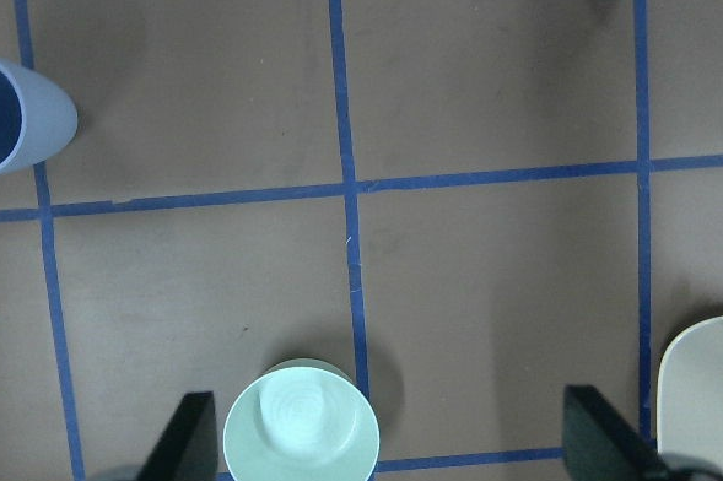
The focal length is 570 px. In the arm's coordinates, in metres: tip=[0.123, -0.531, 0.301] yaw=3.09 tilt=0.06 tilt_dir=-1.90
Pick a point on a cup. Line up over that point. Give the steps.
Cup: pixel (12, 118)
Going straight down, the gripper lands at: (355, 251)
Error right in the image ≈ -0.266 m
Error up in the image ≈ 0.111 m
Image right, in the arm's axes = (cos(yaw), sin(yaw)) = (cos(3.09), sin(3.09)) = (-0.999, 0.052)
Image up, in the arm's axes = (-sin(yaw), cos(yaw)) = (-0.052, -0.999)
Move = error right × image right + error up × image up = -0.266 × (-0.999, 0.052) + 0.111 × (-0.052, -0.999) = (0.260, -0.125) m
Target = tip + move = (0.123, -0.531) + (0.260, -0.125) = (0.383, -0.656) m
Distance to move = √(0.260² + (-0.125)²) = 0.288 m
Lined up before moving (within 0.02 m)? 0.288 ≥ 0.02, so no
